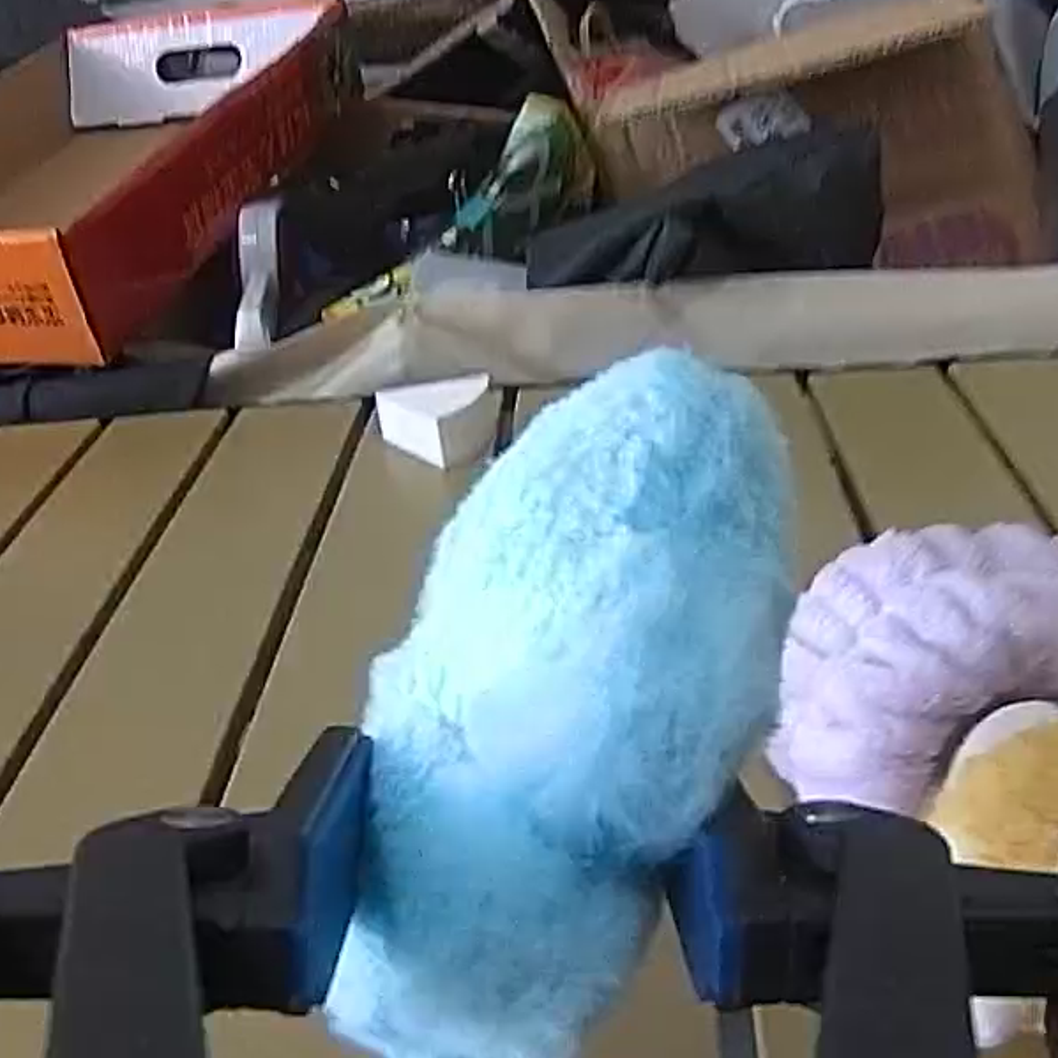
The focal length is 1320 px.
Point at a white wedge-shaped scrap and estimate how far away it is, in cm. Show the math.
Pixel: (433, 421)
Opposite edges: (382, 436), (497, 417)
Span in the image = sqrt((497 - 382)^2 + (436 - 417)^2) = 117 px
Actual span: about 4.5 cm
Depth = focal length * actual span / span in the image = 1320 * 4.5 / 117 = 50.8 cm
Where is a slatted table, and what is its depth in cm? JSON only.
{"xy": [103, 597], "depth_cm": 41.7}
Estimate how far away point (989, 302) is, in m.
0.57
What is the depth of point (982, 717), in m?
0.25
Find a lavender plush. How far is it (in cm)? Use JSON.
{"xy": [951, 650], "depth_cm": 24.7}
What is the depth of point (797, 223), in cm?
57.8
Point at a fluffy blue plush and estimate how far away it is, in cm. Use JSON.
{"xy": [580, 703], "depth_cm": 11.7}
